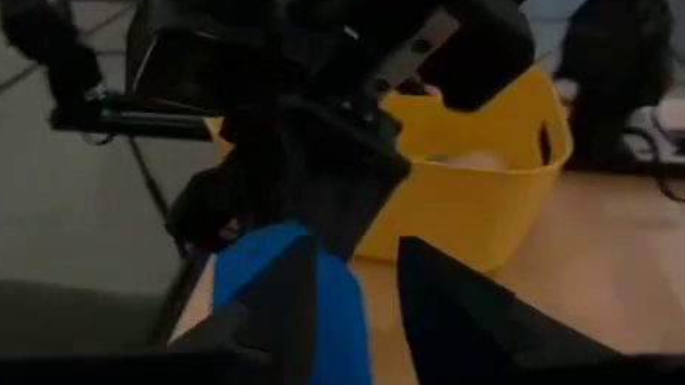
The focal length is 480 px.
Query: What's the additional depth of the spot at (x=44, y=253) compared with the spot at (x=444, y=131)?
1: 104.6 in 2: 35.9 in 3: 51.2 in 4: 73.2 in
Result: 2
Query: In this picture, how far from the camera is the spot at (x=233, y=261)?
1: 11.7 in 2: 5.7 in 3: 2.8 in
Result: 2
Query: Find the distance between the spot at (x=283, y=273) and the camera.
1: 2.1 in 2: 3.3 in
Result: 2
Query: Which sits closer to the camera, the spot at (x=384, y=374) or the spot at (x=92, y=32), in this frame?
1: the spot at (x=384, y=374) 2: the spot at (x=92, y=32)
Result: 1
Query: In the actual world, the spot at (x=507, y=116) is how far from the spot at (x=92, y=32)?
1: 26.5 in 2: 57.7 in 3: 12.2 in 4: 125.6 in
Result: 4
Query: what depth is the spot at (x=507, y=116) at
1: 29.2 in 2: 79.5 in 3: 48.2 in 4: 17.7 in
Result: 4
